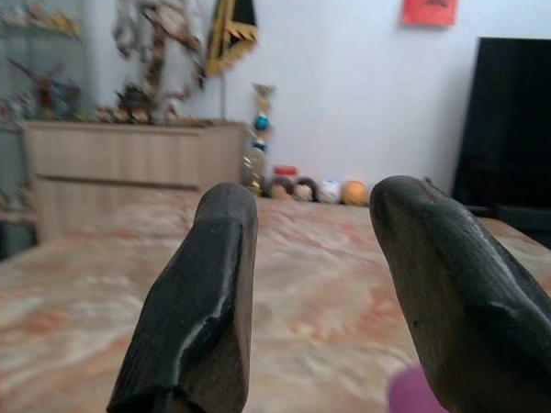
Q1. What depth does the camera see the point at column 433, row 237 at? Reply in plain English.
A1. The scene depth at the point at column 433, row 237 is 2.7 inches.

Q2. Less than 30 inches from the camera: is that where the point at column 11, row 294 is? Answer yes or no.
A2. Yes

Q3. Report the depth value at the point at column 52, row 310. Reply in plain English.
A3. The distance between the lens and the point at column 52, row 310 is 16.3 inches.

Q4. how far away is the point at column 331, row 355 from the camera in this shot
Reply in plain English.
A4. The z-distance from the camera to the point at column 331, row 355 is 14.1 inches.

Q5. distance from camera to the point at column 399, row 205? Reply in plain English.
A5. From where the picture was taken, the point at column 399, row 205 is about 3.4 inches away.

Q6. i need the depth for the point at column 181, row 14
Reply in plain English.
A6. Measured from the camera, the point at column 181, row 14 is 52.9 inches away.

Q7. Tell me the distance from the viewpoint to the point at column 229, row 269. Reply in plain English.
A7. The point at column 229, row 269 lies at roughly 2.4 inches from the camera.

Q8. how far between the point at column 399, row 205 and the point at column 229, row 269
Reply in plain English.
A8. Measured in 3D, the distance from the point at column 399, row 205 to the point at column 229, row 269 is 1.8 inches.

